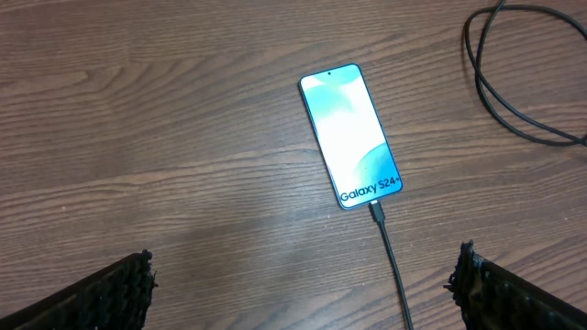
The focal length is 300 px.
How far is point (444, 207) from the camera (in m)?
0.340
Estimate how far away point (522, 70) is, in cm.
37.8
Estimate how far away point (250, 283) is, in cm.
30.7
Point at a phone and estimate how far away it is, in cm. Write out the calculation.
Location: (351, 137)
Edge pixels: (328, 70), (373, 200)
Size in pixels = sqrt((373 - 328)**2 + (200 - 70)**2) = 138 px
Real size ~ 15.6 cm
Depth = focal length * real size / size in pixels = 300 * 15.6 / 138 = 33.9 cm
